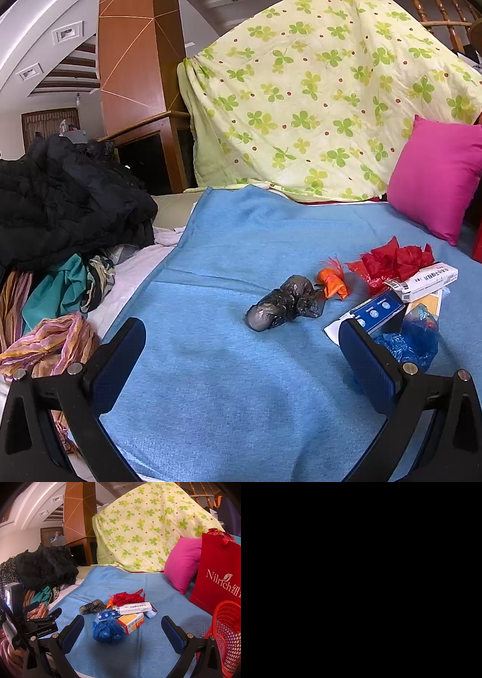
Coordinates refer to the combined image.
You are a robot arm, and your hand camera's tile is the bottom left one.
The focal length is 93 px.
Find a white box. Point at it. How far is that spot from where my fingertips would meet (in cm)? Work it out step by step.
Where the fingertips would meet: at (122, 613), depth ≈ 12.9 cm
White box: at (134, 608), depth ≈ 29.0 cm
Forward = object depth − fingertip depth = 29.0 − 12.9 = 16.1 cm
Right of the fingertips ≈ 3.8 cm
Down from the fingertips ≈ 2.7 cm
Distance = √(forward² + right² + down²) = √(16.1² + 3.8² + 2.7²) = 16.8 cm
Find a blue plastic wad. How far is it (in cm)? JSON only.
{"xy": [107, 630], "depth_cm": 24.6}
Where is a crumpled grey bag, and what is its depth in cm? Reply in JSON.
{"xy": [92, 606], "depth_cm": 39.2}
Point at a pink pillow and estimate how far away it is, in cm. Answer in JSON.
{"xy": [180, 563], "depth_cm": 44.1}
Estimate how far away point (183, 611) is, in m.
0.333
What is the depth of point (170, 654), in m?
0.191
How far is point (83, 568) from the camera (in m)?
0.983
